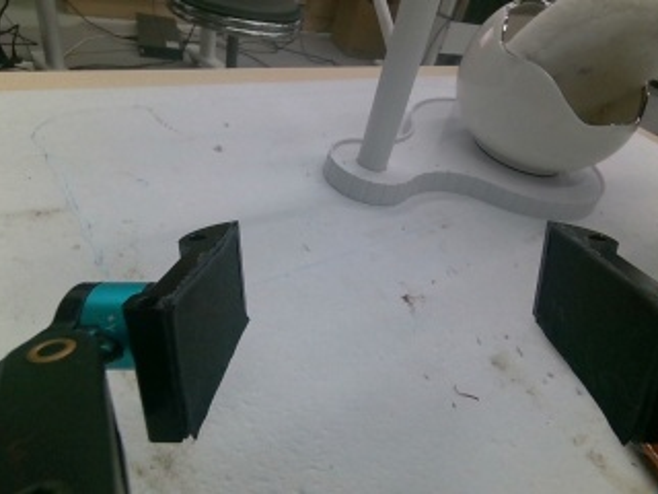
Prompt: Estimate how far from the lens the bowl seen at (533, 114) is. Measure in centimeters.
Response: about 28.3cm

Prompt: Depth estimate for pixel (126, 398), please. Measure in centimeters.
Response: about 14.8cm

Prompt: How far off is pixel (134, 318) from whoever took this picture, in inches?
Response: about 2.8in

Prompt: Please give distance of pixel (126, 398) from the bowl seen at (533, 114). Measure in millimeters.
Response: about 276mm

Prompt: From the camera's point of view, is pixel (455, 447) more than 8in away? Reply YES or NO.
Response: NO

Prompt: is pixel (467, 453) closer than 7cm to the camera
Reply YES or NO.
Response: NO

